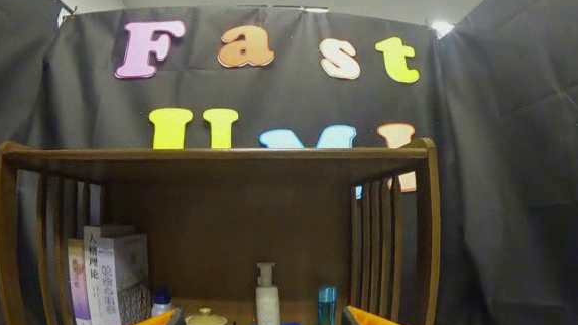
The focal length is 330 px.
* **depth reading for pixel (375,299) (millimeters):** 504
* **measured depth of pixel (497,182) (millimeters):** 1032
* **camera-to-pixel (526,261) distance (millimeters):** 827
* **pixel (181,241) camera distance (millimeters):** 644
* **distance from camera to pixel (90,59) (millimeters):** 1145
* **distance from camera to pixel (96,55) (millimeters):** 1165
